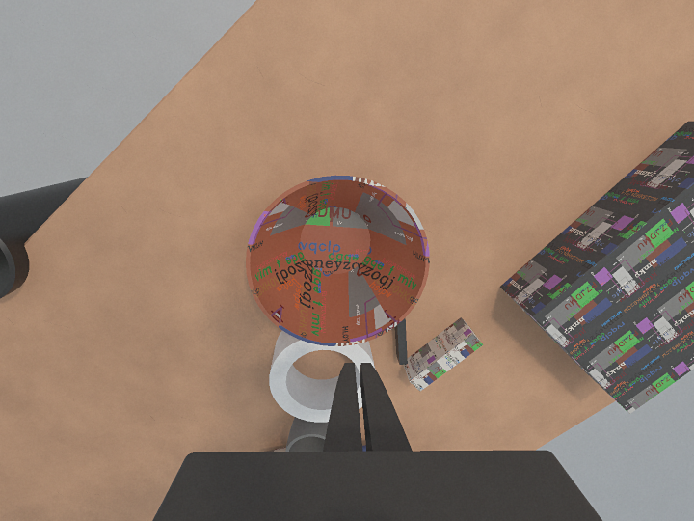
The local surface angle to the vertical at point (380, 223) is 31°.
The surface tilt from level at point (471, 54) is 0°.
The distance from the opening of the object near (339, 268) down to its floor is 72 millimeters.
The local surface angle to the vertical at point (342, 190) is 28°.
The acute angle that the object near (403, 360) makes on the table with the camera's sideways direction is 84°.
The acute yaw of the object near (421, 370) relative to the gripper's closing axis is 43°.
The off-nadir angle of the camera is 22°.
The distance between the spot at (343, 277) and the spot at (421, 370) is 135 millimeters.
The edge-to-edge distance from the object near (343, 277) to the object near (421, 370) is 97 millimeters.
